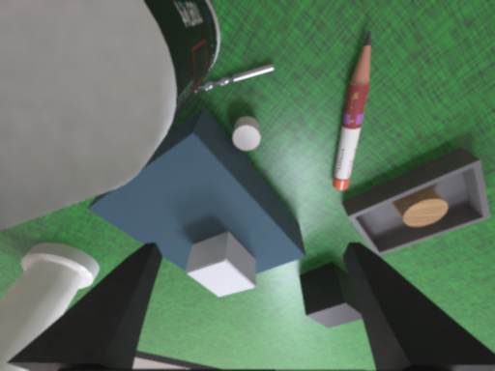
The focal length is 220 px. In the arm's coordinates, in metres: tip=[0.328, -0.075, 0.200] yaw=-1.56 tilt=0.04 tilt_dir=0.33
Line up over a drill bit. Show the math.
Drill bit: at (238, 76)
Spot straight below the gripper: (252, 141)
Gap right in the image: about -0.009 m
Gap up in the image: about 0.055 m
Image right, in the arm's axes = (cos(yaw), sin(yaw)) = (cos(-1.56), sin(-1.56)) = (0.011, -1.000)
Image up, in the arm's axes = (-sin(yaw), cos(yaw)) = (1.000, 0.011)
Move = gap right * image right + gap up * image up = -0.009 * (0.011, -1.000) + 0.055 * (1.000, 0.011) = (0.055, 0.010) m
Goal = tip + move = (0.328, -0.075) + (0.055, 0.010) = (0.383, -0.065) m
Length of the move = sqrt(0.055^2 + 0.010^2) = 0.056 m
Lined up before the move (within 0.02 m)? 0.056 >= 0.02, so no
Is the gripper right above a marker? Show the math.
Marker: at (353, 117)
Spot straight below the gripper: (252, 141)
Gap right in the image: about 0.077 m
Gap up in the image: about 0.027 m
Image right, in the arm's axes = (cos(yaw), sin(yaw)) = (cos(-1.56), sin(-1.56)) = (0.011, -1.000)
Image up, in the arm's axes = (-sin(yaw), cos(yaw)) = (1.000, 0.011)
Move = gap right * image right + gap up * image up = 0.077 * (0.011, -1.000) + 0.027 * (1.000, 0.011) = (0.028, -0.077) m
Goal = tip + move = (0.328, -0.075) + (0.028, -0.077) = (0.356, -0.152) m
Length of the move = sqrt(0.028^2 + (-0.077)^2) = 0.082 m
Lined up (within 0.02 m)? 0.082 >= 0.02, so no
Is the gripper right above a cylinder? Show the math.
Cylinder: at (421, 207)
Spot straight below the gripper: (252, 141)
Gap right in the image: about 0.158 m
Gap up in the image: about -0.056 m
Image right, in the arm's axes = (cos(yaw), sin(yaw)) = (cos(-1.56), sin(-1.56)) = (0.011, -1.000)
Image up, in the arm's axes = (-sin(yaw), cos(yaw)) = (1.000, 0.011)
Move = gap right * image right + gap up * image up = 0.158 * (0.011, -1.000) + (-0.056) * (1.000, 0.011) = (-0.054, -0.159) m
Goal = tip + move = (0.328, -0.075) + (-0.054, -0.159) = (0.274, -0.234) m
Length of the move = sqrt((-0.054)^2 + (-0.159)^2) = 0.168 m
Lined up (within 0.02 m)? 0.168 >= 0.02, so no
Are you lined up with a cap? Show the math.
Cap: at (247, 133)
Spot straight below the gripper: (252, 141)
Gap right in the image: about -0.004 m
Gap up in the image: about 0.016 m
Image right, in the arm's axes = (cos(yaw), sin(yaw)) = (cos(-1.56), sin(-1.56)) = (0.011, -1.000)
Image up, in the arm's axes = (-sin(yaw), cos(yaw)) = (1.000, 0.011)
Move = gap right * image right + gap up * image up = -0.004 * (0.011, -1.000) + 0.016 * (1.000, 0.011) = (0.016, 0.004) m
Goal = tip + move = (0.328, -0.075) + (0.016, 0.004) = (0.344, -0.071) m
Length of the move = sqrt(0.016^2 + 0.004^2) = 0.016 m
Lined up (within 0.02 m)? 0.016 < 0.02, so yes
